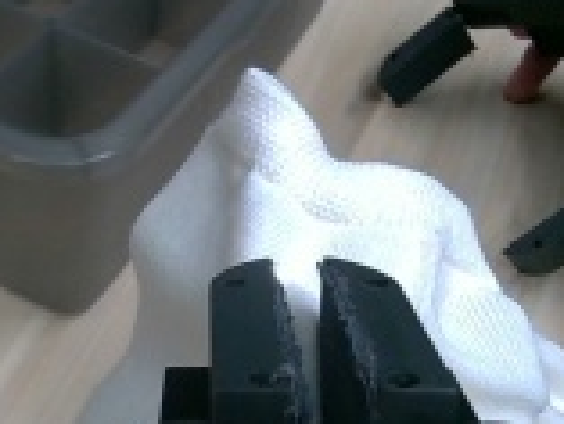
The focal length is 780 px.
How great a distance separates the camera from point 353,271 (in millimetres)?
100

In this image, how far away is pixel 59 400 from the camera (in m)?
0.221

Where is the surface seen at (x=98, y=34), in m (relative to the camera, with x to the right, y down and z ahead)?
(-0.068, -0.065, 0.290)

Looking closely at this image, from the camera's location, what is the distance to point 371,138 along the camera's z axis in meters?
0.325

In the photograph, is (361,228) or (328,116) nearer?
(361,228)

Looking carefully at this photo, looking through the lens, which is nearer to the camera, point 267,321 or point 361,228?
point 267,321

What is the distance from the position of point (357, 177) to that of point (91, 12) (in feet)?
0.619

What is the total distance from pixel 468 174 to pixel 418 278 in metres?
0.216

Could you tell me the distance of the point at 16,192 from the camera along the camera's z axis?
0.651 ft

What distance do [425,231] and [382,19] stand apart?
0.914 feet

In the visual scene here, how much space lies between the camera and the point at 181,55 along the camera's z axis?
0.684 feet

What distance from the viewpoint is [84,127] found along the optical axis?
0.909 feet

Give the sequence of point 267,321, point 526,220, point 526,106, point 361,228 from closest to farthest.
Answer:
point 267,321
point 361,228
point 526,220
point 526,106

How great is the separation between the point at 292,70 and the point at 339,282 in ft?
0.846

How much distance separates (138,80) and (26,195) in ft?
0.232

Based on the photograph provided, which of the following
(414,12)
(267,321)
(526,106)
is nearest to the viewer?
(267,321)

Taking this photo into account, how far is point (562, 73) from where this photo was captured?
378 mm

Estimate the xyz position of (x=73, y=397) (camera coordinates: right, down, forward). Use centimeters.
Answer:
(-6.2, 5.4, 22.3)

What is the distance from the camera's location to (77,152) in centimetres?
17.8

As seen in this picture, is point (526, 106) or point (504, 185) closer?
point (504, 185)

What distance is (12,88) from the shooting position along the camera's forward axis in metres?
0.248

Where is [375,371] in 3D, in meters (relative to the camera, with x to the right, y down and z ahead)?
(0.009, 0.016, 0.078)

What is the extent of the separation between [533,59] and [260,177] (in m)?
0.260
